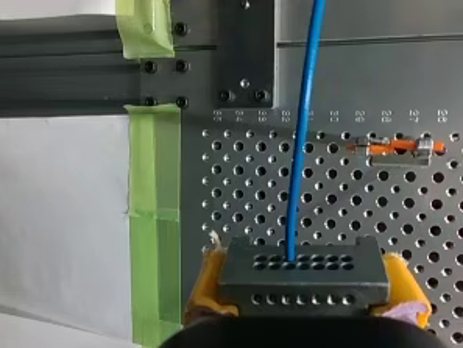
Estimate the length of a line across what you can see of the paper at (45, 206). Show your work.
Actual size ≈ 19.7 cm
Edge pixels: (44, 118), (48, 320)
Size in pixels = √((48 - 44)² + (320 - 118)²) = 202 px
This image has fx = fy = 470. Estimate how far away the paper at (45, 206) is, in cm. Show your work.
Distance = focal length · actual size / size in pixels = 470 · 19.7 / 202 = 45.8 cm
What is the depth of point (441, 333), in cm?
36.0
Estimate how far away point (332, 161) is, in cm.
37.0
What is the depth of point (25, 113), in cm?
45.6
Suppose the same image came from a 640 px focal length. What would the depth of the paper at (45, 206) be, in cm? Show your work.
Distance = focal length · actual size / size in pixels = 640 · 19.7 / 202 = 62.4 cm
